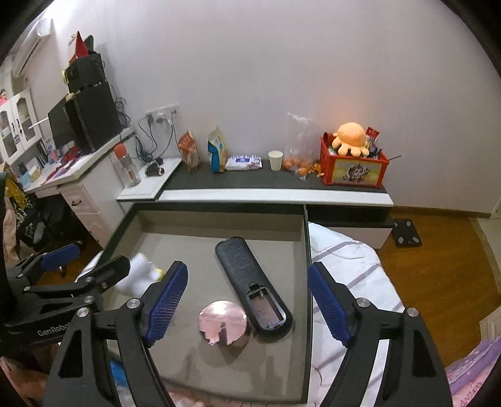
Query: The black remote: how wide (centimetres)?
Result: 4.1 cm
